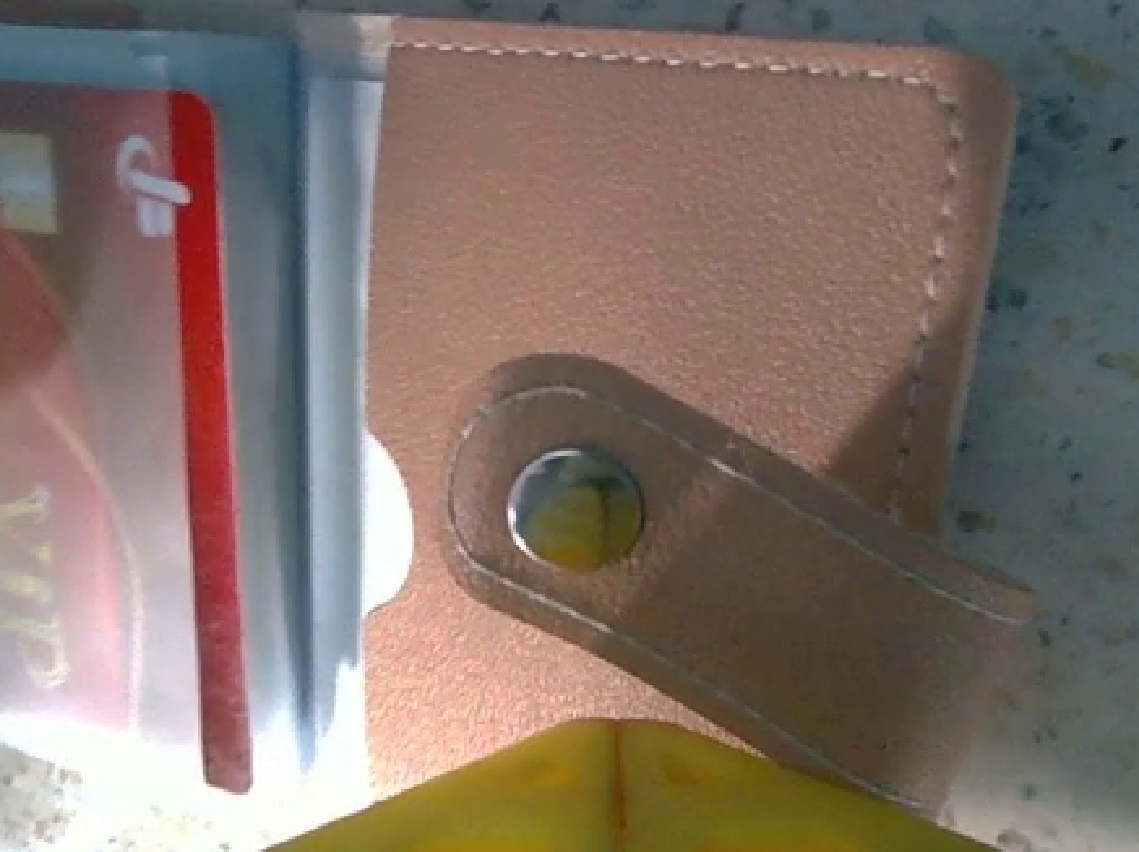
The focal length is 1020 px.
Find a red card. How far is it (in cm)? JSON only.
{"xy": [40, 214], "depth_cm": 11.4}
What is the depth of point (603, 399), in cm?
8.9
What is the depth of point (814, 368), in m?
0.081
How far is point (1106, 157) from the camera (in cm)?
8.4
